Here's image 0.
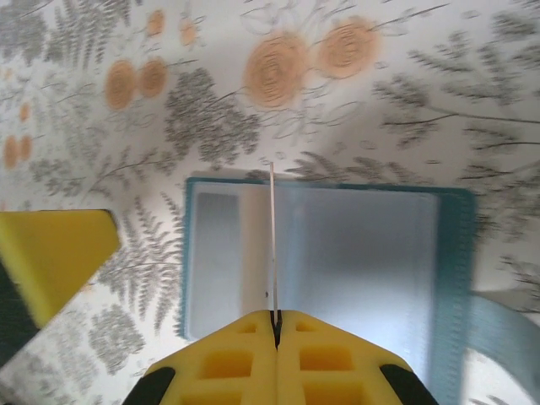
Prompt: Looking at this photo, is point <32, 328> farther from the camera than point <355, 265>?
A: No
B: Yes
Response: A: No

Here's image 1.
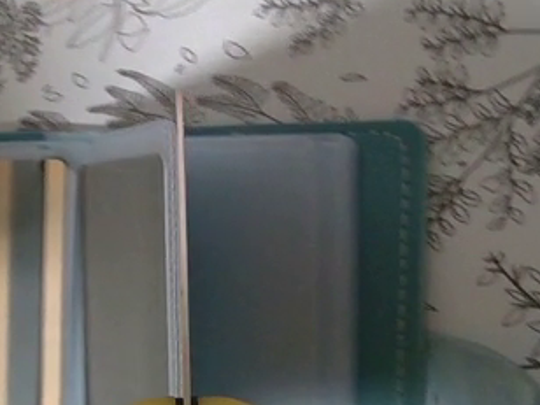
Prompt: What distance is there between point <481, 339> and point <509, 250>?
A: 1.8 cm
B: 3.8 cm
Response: A: 1.8 cm

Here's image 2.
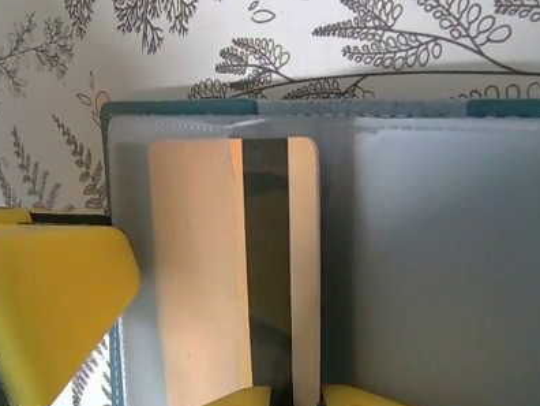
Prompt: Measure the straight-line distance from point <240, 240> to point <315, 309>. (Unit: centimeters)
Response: 1.8 cm

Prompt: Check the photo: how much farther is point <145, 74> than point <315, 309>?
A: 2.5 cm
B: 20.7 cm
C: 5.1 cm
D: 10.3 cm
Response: C: 5.1 cm

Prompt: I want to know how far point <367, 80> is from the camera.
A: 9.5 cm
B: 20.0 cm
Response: A: 9.5 cm

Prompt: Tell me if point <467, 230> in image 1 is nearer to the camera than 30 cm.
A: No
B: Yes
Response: B: Yes

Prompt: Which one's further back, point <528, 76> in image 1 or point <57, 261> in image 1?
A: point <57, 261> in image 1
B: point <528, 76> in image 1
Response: A: point <57, 261> in image 1

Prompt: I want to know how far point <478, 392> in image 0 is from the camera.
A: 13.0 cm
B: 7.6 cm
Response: A: 13.0 cm

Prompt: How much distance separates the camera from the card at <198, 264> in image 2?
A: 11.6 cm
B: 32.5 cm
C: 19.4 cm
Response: A: 11.6 cm

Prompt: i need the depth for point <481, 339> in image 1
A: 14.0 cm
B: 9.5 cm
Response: A: 14.0 cm

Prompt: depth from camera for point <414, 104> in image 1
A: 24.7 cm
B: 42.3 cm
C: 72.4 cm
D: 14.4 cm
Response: D: 14.4 cm

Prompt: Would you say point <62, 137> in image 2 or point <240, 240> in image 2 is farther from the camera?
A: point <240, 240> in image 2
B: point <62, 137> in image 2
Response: B: point <62, 137> in image 2

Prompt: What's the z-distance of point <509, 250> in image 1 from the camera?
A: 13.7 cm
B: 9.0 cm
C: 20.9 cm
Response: A: 13.7 cm

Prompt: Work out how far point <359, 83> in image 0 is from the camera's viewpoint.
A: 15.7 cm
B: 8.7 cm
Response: A: 15.7 cm

